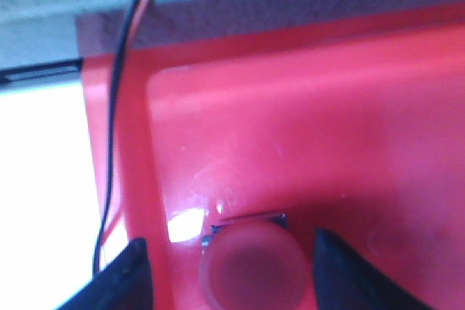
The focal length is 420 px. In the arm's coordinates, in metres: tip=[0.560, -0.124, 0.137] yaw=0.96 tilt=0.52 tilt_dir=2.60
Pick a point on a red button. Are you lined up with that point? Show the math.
Red button: pixel (251, 268)
Where the gripper would land: (241, 258)
Offset right in the image ≈ 0.004 m
Offset up in the image ≈ -0.004 m
Image right, in the arm's axes = (cos(yaw), sin(yaw)) = (cos(0.96), sin(0.96)) = (0.574, 0.819)
Image up, in the arm's axes = (-sin(yaw), cos(yaw)) = (-0.819, 0.574)
Move = offset right · image right + offset up · image up = 0.004 · (0.574, 0.819) + (-0.004) · (-0.819, 0.574) = (0.006, 0.001) m
New position = tip + move = (0.560, -0.124) + (0.006, 0.001) = (0.566, -0.123) m
Length of the move = √(0.006² + 0.001²) = 0.006 m
Lined up (within 0.02 m)? 0.006 < 0.02, so yes
